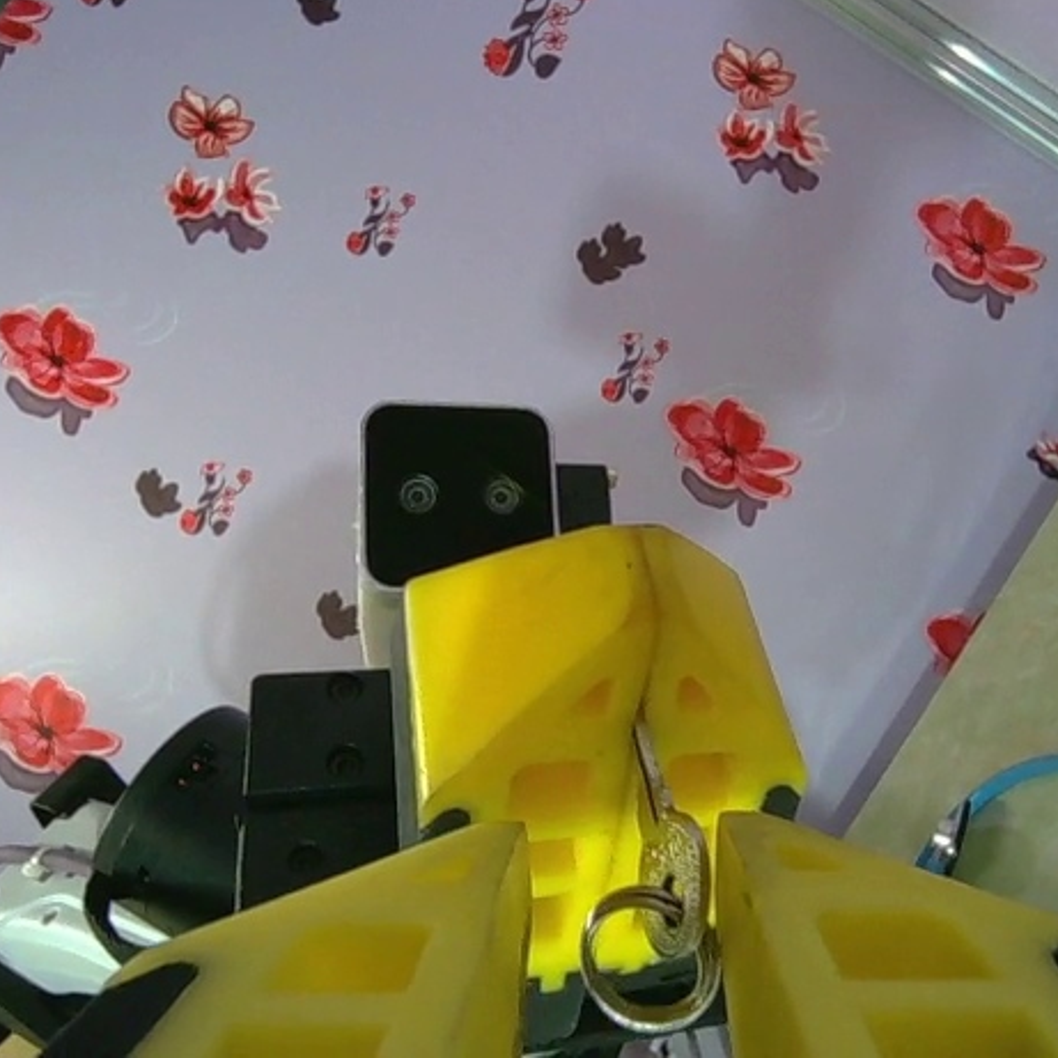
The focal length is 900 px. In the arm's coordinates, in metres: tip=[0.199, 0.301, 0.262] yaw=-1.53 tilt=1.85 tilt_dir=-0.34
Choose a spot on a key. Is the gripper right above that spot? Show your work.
Key: pixel (662, 857)
Spot straight below the gripper: (665, 890)
Gap right in the image ≈ 0.001 m
Gap up in the image ≈ 0.006 m
Image right, in the arm's axes = (cos(yaw), sin(yaw)) = (cos(-1.53), sin(-1.53)) = (0.041, -0.999)
Image up, in the arm's axes = (-sin(yaw), cos(yaw)) = (0.999, 0.041)
Move = gap right * image right + gap up * image up = 0.001 * (0.041, -0.999) + 0.006 * (0.999, 0.041) = (0.006, -0.001) m
Goal = tip + move = (0.199, 0.301) + (0.006, -0.001) = (0.205, 0.300) m
Length of the move = sqrt(0.006^2 + (-0.001)^2) = 0.006 m
Lined up (within 0.02 m)? 0.006 < 0.02, so yes
